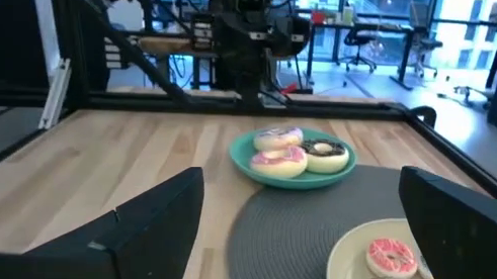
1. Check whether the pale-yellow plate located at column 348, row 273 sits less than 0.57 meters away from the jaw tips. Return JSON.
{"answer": true}
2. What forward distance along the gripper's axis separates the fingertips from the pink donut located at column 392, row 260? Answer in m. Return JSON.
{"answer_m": 0.160}
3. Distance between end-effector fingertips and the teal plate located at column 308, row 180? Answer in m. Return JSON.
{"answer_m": 0.332}
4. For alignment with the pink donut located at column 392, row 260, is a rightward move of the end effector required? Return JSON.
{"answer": true}
